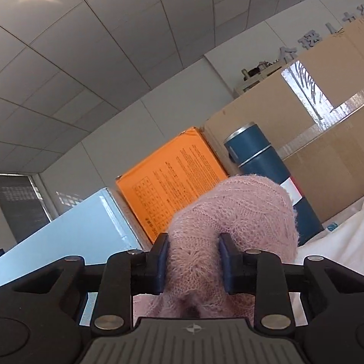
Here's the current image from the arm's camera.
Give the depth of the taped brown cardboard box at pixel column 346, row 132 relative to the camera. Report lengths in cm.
~43.5 cm.
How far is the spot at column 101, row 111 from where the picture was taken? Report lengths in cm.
~385.5 cm.
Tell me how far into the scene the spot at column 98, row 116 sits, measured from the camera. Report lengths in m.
~3.940 m.
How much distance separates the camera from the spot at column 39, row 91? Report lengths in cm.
~256.6 cm.
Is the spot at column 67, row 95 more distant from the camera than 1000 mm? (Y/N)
Y.
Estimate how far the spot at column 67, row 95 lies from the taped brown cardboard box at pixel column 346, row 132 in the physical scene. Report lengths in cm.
~313.9 cm.
